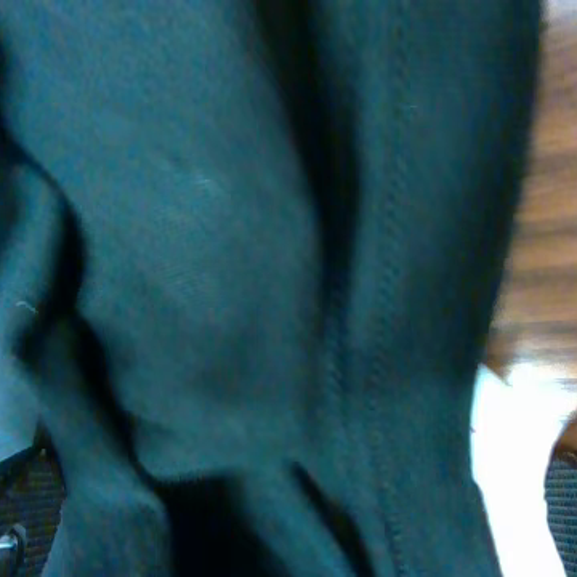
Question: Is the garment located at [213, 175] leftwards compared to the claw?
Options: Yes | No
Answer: Yes

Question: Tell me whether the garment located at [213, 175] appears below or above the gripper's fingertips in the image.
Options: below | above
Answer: above

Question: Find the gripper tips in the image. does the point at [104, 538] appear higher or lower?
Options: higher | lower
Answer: lower

